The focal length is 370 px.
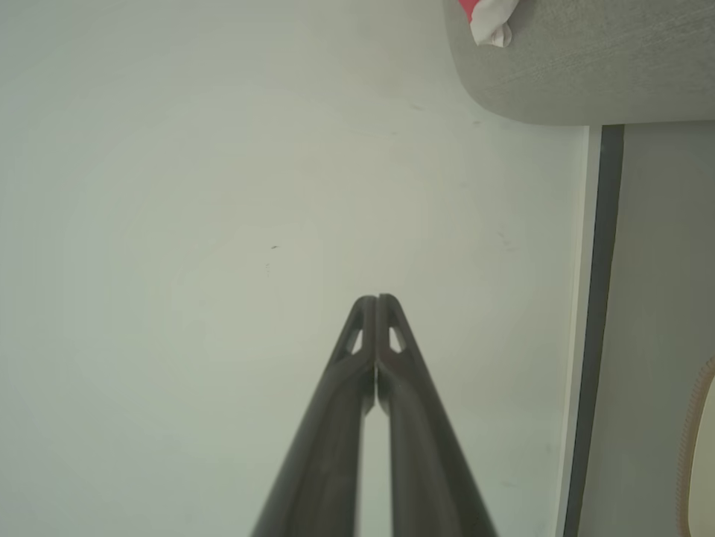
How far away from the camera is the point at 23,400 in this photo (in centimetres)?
67.5

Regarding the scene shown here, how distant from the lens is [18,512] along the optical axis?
738mm

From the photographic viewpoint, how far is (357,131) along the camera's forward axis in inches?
22.86

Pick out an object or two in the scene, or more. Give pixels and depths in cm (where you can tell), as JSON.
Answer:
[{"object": "clothing", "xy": [488, 16]}, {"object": "seat", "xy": [658, 68], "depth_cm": 18.7}]

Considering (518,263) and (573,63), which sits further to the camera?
(518,263)

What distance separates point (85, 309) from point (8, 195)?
0.660 ft

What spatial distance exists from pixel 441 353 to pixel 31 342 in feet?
2.389

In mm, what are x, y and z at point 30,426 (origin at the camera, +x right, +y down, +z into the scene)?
(-614, 296, 689)

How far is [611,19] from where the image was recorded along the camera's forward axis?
0.186m

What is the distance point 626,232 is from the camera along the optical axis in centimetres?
57.1

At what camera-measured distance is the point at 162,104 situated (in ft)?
1.837

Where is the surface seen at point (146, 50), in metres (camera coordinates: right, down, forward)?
(-0.290, -0.300, 0.539)

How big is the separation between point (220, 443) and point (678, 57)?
32.89 inches

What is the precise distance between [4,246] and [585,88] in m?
0.806

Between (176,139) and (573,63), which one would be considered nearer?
(573,63)

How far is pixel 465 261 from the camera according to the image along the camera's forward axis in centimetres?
64.5

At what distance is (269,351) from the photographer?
674 mm

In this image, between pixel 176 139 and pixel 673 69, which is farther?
pixel 176 139
